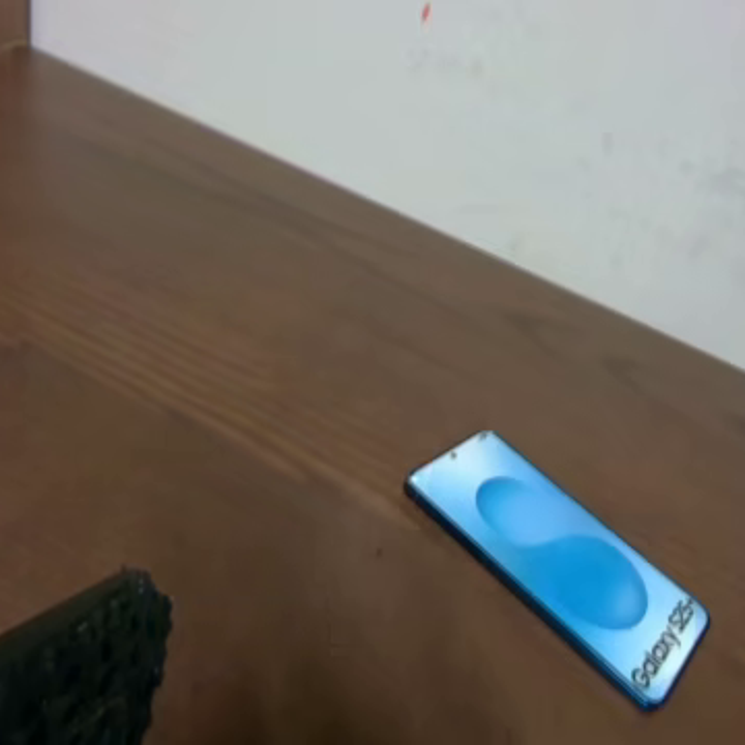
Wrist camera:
In the image seen by the wrist camera, must the arm shift upward or downward to aim at the phone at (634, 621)? down
which way to nudge the arm for the phone, left or right right
How far forward of the tool tip is the phone, along the tool axis in cm? 16.4 cm
